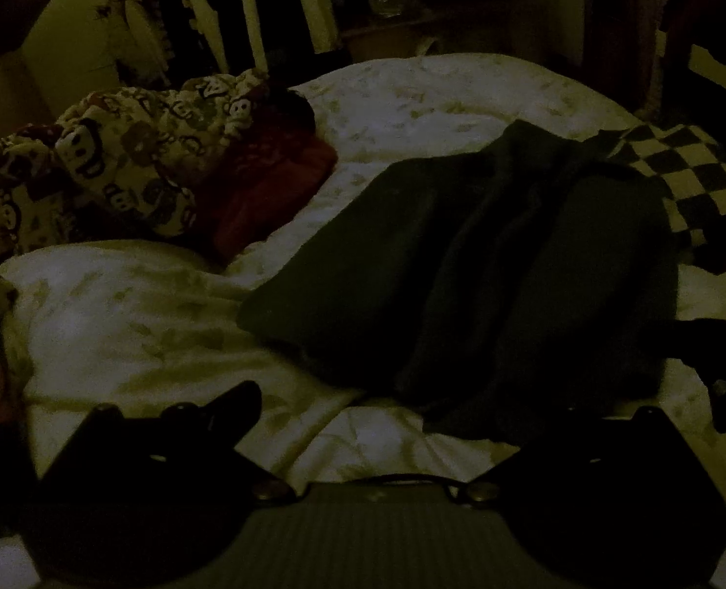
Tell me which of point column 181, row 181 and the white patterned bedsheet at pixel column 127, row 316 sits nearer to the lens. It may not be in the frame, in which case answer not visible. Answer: The white patterned bedsheet at pixel column 127, row 316
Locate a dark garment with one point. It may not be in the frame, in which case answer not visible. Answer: column 470, row 277
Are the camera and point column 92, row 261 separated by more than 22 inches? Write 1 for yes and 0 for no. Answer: 0
